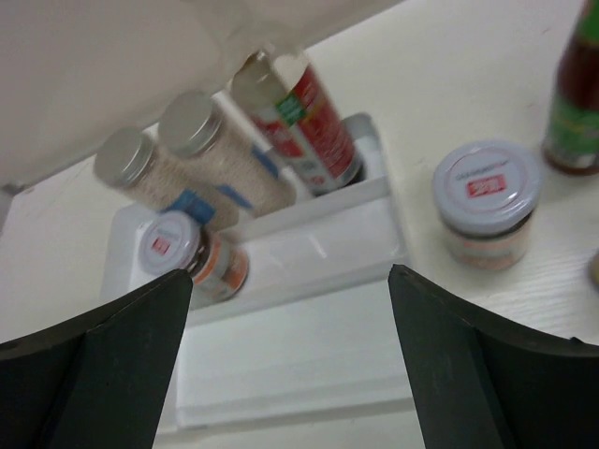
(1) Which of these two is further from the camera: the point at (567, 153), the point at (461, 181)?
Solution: Comparing the point at (461, 181) and the point at (567, 153), the more distant object is the point at (567, 153).
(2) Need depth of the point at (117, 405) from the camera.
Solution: The depth of the point at (117, 405) is 90 millimeters.
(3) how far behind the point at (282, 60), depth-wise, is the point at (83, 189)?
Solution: Depth-wise, the point at (83, 189) exceeds the point at (282, 60) by 383 millimeters.
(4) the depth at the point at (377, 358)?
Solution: The image puts the point at (377, 358) at a depth of 303 millimeters.
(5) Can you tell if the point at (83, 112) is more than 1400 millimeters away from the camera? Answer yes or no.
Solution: no
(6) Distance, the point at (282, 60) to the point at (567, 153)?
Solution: Measured point to point, the point at (282, 60) and the point at (567, 153) are 221 millimeters apart.
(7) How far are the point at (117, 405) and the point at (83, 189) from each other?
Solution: The distance of the point at (117, 405) from the point at (83, 189) is about 631 millimeters.
